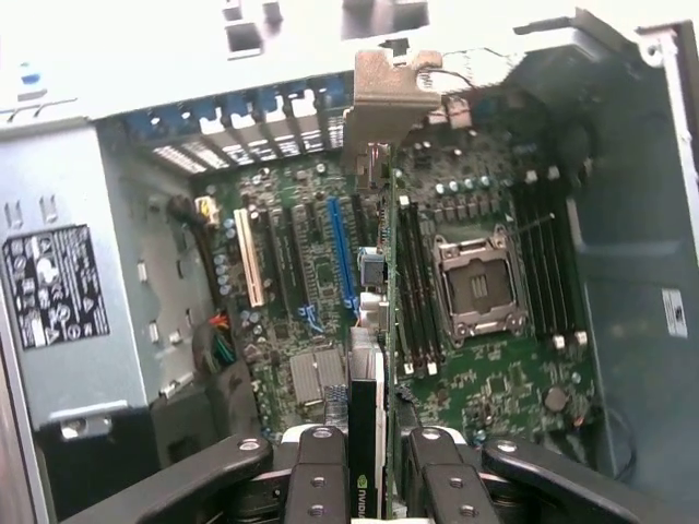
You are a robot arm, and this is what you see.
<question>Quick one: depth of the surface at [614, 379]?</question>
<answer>363 mm</answer>
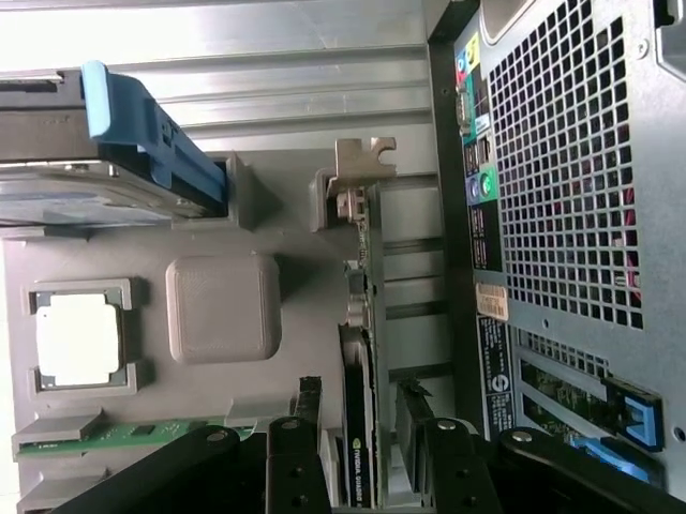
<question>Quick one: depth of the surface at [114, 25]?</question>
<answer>248 mm</answer>
